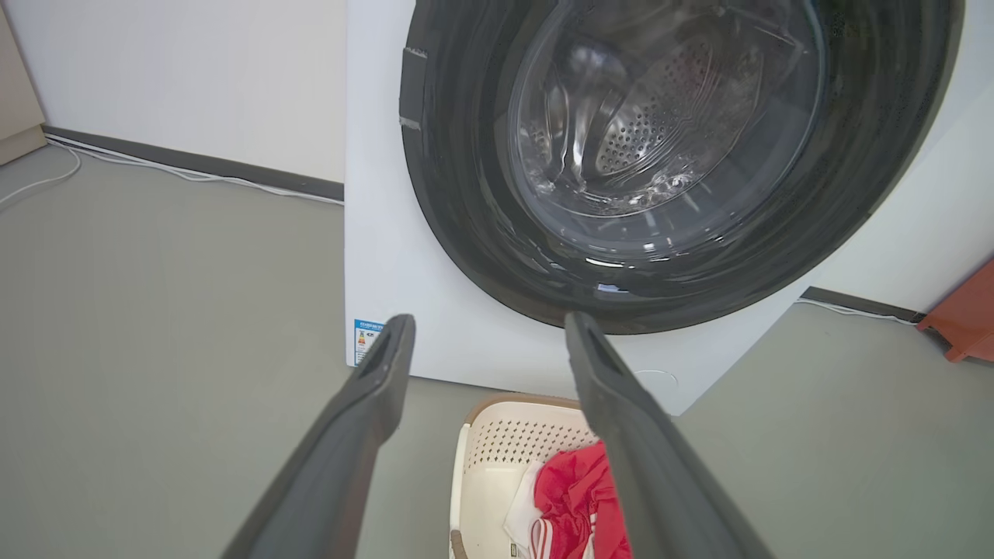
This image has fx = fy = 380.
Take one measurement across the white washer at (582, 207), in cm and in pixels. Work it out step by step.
True size ≈ 56.2 cm
Edge pixels: (345, 207), (875, 207)
Apparent size = 875 - 345 = 530 px
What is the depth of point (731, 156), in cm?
40.6
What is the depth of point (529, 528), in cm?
48.2
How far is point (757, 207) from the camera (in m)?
0.402
